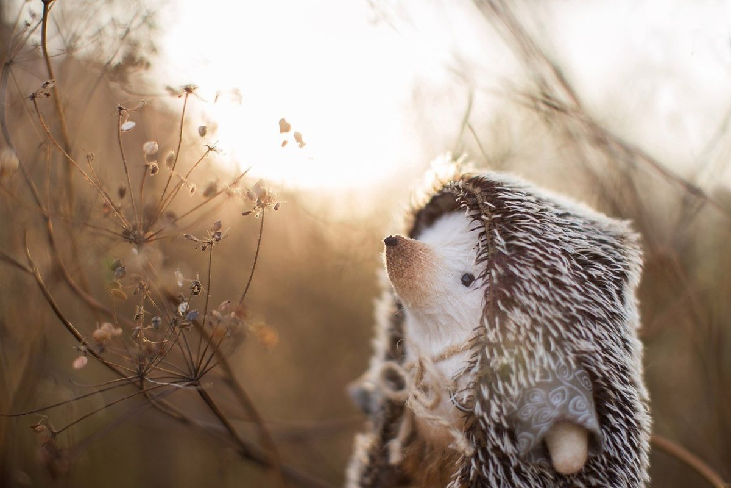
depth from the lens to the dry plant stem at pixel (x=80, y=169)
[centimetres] 19.3 centimetres
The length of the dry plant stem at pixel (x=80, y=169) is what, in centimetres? 5.7 centimetres
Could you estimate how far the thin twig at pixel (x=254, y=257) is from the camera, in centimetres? 20.5 centimetres
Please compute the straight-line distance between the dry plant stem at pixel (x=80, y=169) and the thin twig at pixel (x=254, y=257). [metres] 0.063 metres
